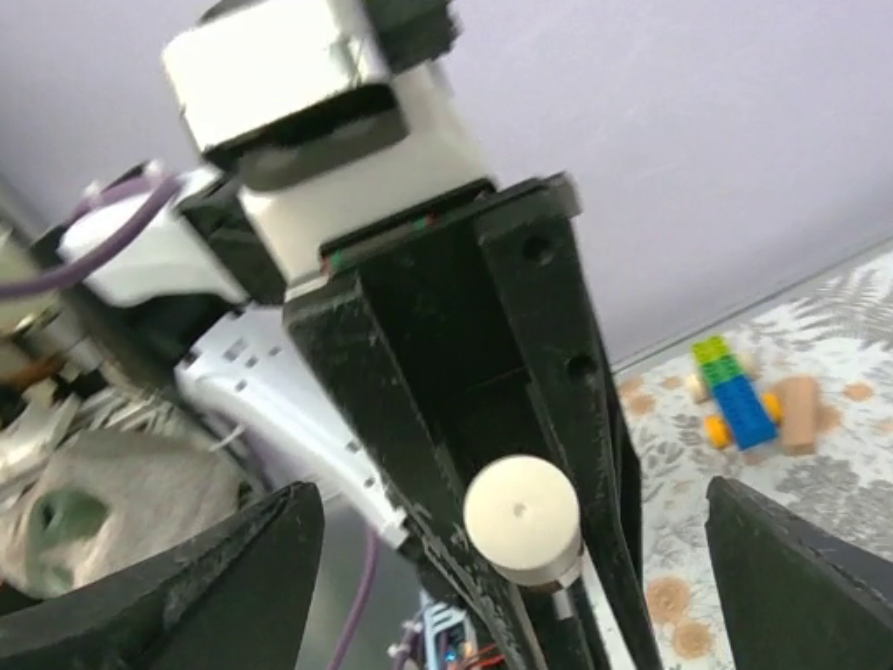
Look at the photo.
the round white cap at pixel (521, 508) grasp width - 2.3 cm
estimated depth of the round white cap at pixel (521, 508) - 15.3 cm
